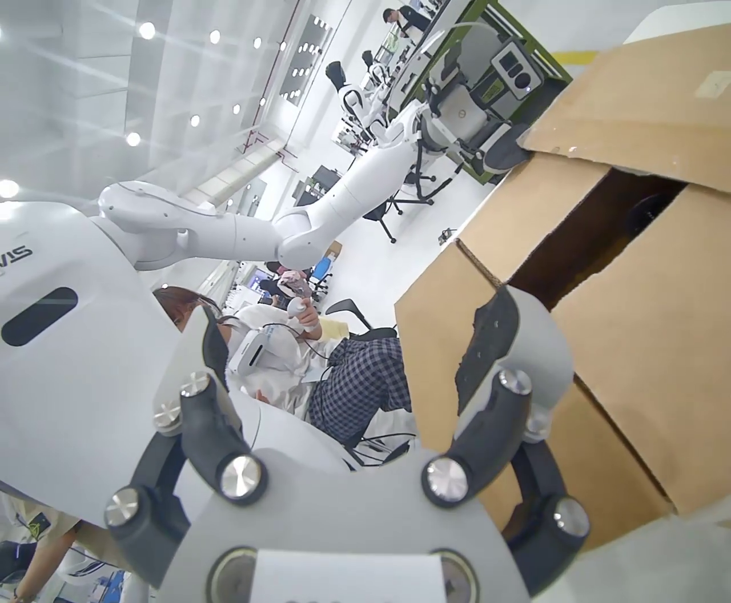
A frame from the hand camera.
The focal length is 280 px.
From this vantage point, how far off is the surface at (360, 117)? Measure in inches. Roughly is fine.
111 inches
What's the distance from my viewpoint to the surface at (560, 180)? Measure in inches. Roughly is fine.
9 inches
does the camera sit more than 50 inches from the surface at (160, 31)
yes
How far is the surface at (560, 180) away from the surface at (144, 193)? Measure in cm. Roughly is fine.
53 centimeters
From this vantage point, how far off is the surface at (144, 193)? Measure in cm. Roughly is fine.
41 centimeters
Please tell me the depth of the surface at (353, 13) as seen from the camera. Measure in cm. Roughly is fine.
454 centimeters
